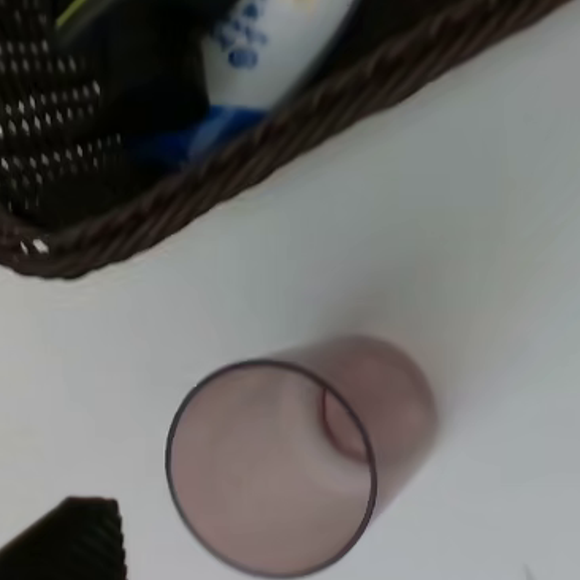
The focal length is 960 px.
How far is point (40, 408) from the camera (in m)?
0.436
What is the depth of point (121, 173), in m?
0.359
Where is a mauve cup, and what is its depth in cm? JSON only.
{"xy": [295, 444], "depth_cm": 38.3}
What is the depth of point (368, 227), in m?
0.384
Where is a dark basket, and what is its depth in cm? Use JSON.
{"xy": [48, 189], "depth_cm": 33.6}
